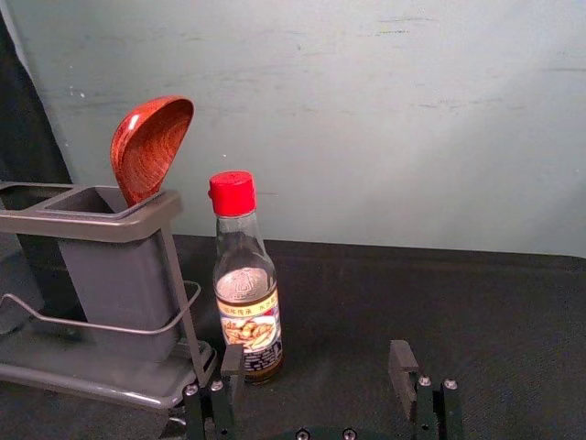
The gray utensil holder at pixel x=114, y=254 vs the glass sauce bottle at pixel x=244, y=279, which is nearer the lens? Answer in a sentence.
It's the gray utensil holder.
